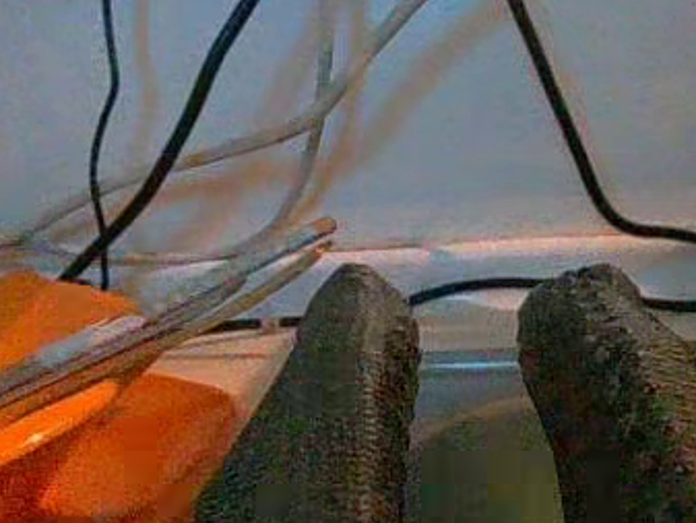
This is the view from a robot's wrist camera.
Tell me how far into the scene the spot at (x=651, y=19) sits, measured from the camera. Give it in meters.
0.384
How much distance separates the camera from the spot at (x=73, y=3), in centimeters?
43.3
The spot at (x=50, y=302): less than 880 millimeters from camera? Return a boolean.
true
